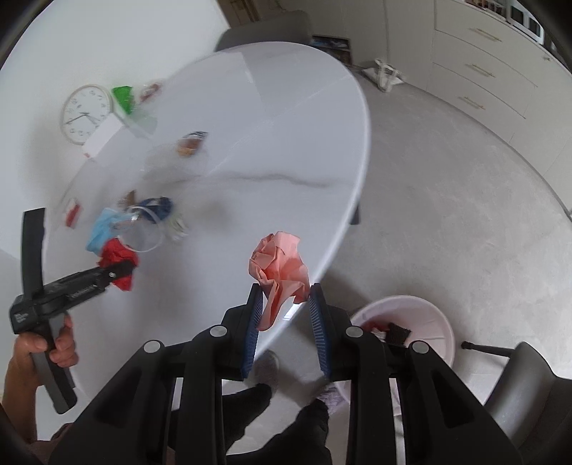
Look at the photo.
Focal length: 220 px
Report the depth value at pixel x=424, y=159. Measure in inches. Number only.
41.3

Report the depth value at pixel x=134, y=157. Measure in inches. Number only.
17.2

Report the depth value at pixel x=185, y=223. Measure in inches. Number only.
11.5

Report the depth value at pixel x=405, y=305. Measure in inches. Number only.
16.3

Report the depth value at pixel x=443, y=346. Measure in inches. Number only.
12.9

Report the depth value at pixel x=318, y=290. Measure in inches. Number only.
4.2

